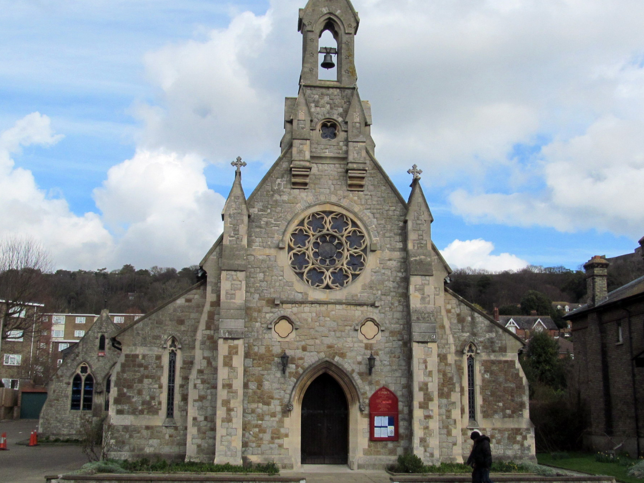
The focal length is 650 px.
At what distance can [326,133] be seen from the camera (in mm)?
22147

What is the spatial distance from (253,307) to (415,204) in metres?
6.15

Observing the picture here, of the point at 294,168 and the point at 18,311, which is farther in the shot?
the point at 18,311

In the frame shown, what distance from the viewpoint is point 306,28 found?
2288cm

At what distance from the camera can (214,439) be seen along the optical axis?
755 inches

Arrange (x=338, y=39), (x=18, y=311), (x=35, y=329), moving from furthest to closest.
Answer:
(x=35, y=329)
(x=18, y=311)
(x=338, y=39)

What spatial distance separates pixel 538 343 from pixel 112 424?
105 feet

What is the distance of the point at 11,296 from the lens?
4143 centimetres

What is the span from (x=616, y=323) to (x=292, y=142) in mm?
16608

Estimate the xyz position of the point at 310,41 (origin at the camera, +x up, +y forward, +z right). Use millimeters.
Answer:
(7035, 22848, -424)

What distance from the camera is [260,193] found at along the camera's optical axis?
21.0 m

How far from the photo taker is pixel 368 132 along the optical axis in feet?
77.1

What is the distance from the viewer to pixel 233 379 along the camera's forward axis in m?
18.6

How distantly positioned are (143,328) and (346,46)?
11.9 meters

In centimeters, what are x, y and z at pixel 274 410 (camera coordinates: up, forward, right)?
(-500, 1927, -141)

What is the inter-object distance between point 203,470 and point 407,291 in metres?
8.05

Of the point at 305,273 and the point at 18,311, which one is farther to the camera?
the point at 18,311

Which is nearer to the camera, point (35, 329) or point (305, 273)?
point (305, 273)

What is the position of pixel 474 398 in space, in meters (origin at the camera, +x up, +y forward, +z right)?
(-4.98, 20.80, 4.84)

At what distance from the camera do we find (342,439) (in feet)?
65.9

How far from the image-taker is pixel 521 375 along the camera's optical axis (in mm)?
21080

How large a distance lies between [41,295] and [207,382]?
101 feet

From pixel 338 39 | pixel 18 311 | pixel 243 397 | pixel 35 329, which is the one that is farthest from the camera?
pixel 35 329
